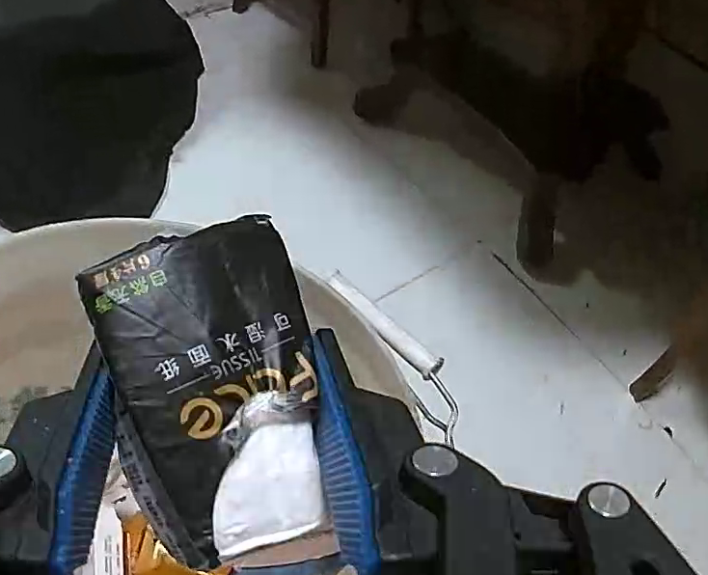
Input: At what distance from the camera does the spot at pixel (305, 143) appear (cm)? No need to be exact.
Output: 122cm
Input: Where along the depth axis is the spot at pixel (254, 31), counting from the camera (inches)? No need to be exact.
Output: 60in
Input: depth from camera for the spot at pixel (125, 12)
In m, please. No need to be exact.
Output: 1.08m
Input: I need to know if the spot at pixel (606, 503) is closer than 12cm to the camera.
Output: yes
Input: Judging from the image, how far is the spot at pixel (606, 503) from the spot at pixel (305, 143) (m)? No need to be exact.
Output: 1.20m
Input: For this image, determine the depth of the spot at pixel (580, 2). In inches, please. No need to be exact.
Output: 24in
